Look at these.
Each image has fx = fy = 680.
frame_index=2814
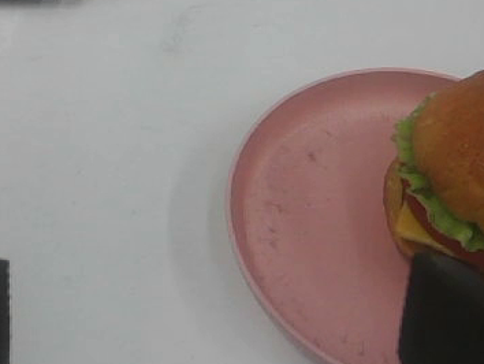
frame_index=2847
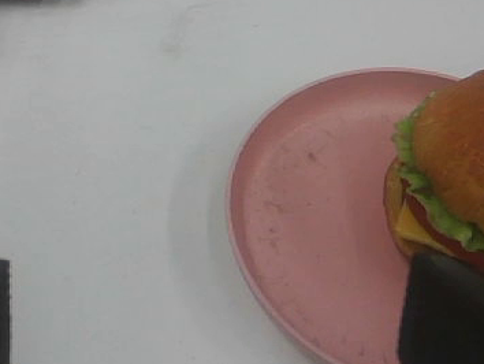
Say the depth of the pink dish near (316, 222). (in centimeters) approximately 40.0 cm
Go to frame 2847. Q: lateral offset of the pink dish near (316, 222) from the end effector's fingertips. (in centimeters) 7.0 cm right
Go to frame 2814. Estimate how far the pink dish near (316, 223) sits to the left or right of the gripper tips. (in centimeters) 7.0 cm right
